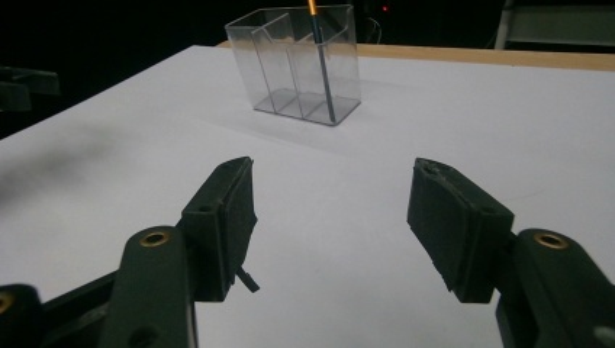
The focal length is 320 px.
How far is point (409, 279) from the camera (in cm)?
19.1
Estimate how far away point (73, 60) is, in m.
0.897
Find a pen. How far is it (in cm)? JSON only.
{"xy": [322, 61], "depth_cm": 28.3}
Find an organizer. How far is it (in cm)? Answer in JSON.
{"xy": [300, 65], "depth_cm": 30.1}
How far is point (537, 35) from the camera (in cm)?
135.5
